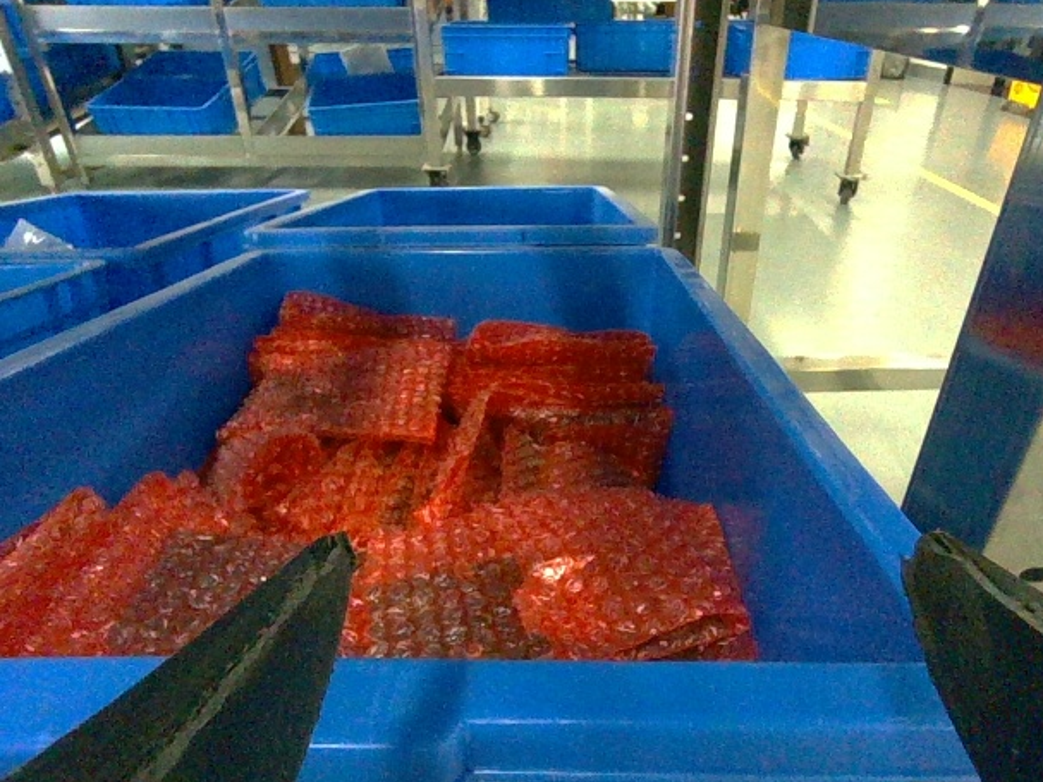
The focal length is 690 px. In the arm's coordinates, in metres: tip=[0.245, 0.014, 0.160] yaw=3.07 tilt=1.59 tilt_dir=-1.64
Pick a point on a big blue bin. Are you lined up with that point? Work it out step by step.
Big blue bin: pixel (124, 396)
Where the gripper would land if lowered vertically: (608, 759)
Offset right in the picture ≈ -0.246 m
Offset up in the picture ≈ 0.242 m
Picture right, in the arm's axes = (cos(yaw), sin(yaw)) = (cos(3.07), sin(3.07)) = (-0.997, 0.072)
Picture up, in the arm's axes = (-sin(yaw), cos(yaw)) = (-0.072, -0.997)
Move = offset right × picture right + offset up × picture up = -0.246 × (-0.997, 0.072) + 0.242 × (-0.072, -0.997) = (0.228, -0.259) m
New position = tip + move = (0.245, 0.014) + (0.228, -0.259) = (0.473, -0.245) m
Length of the move = √(0.228² + (-0.259)²) = 0.345 m
Lined up (within 0.02 m)? 0.345 ≥ 0.02, so no
